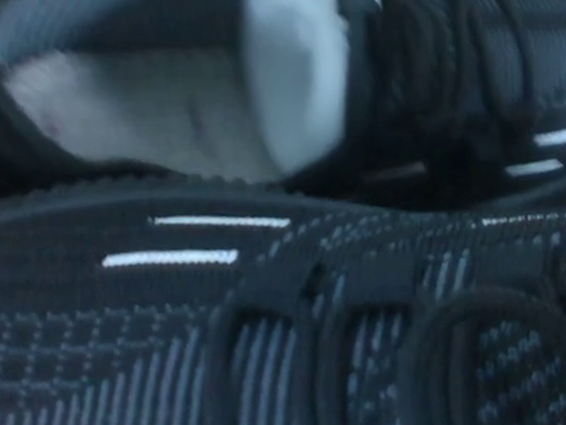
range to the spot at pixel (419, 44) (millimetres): 247
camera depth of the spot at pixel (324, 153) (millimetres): 262
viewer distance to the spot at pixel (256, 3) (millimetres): 270
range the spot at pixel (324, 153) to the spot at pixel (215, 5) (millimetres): 56
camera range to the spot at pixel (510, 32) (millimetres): 266
